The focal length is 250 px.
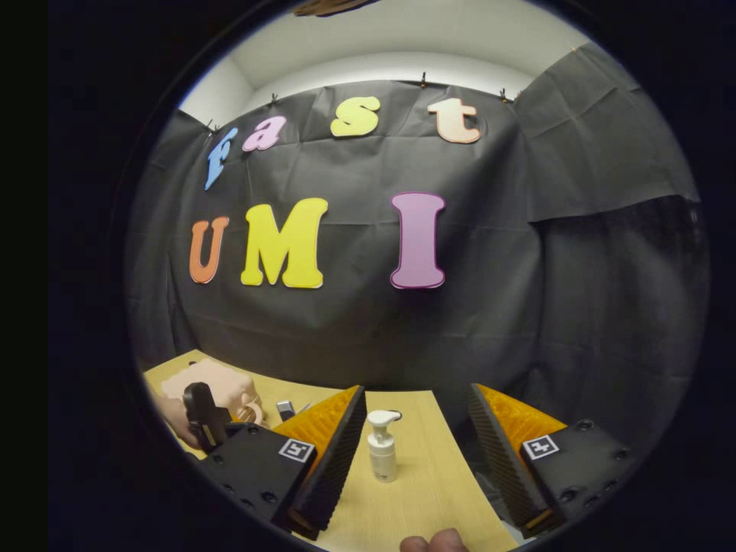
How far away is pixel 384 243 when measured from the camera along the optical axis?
0.763 meters

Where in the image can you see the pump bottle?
[383,456]

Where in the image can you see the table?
[424,491]

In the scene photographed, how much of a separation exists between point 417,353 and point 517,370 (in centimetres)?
37.4

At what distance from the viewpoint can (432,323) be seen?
2.471ft

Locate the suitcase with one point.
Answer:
(221, 383)

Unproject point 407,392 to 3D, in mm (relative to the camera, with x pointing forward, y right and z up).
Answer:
(749, 120, -436)

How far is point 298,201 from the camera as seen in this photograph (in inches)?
32.17

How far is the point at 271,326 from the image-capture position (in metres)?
0.814

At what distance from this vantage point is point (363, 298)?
2.529ft

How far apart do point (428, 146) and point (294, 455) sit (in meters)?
0.957

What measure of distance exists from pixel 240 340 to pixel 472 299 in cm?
83.9

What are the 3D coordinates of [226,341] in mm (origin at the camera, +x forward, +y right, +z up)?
(827, -558, -261)

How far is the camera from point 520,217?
0.740m

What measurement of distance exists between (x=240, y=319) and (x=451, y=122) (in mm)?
1148

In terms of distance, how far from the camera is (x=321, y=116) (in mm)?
831

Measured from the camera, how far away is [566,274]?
0.613m
